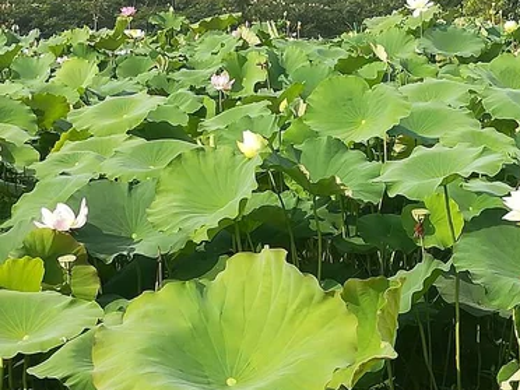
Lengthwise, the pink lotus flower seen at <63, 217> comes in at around 0.17 m.
